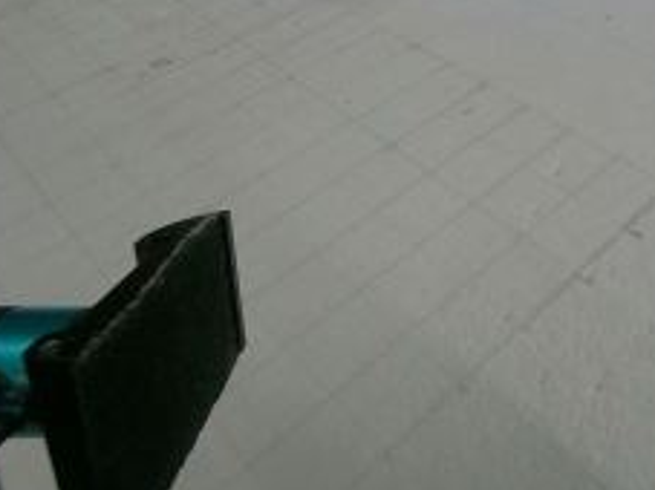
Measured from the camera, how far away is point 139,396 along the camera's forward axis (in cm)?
7.6

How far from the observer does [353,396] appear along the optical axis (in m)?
0.153

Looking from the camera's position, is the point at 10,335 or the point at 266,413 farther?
the point at 266,413

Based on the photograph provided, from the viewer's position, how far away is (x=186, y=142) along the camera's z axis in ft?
0.741

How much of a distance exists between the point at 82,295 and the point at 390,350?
8.9 cm

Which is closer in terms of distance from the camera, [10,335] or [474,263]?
[10,335]

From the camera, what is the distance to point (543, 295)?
0.533 ft

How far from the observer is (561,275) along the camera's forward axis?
167mm

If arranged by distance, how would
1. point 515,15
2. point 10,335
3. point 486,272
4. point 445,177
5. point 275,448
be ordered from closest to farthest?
point 10,335
point 275,448
point 486,272
point 445,177
point 515,15

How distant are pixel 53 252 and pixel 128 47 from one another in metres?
0.112

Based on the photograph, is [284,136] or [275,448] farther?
[284,136]

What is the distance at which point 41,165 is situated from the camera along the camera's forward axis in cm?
22.9

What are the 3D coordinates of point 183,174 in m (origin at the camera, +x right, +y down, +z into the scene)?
(-0.046, -0.023, 0.215)

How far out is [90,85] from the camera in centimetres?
25.9

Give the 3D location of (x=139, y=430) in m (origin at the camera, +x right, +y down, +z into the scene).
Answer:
(-0.020, 0.021, 0.075)

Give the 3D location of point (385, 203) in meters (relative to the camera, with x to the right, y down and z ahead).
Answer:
(0.018, -0.013, 0.193)

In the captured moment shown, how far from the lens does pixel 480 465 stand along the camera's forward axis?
0.136 m

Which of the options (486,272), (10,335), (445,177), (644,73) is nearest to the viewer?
(10,335)

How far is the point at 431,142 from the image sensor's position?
0.683 feet

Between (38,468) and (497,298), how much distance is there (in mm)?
114

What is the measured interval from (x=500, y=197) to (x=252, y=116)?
95 millimetres

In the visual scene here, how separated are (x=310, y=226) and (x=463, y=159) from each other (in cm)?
5.5

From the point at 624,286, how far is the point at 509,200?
4.4cm
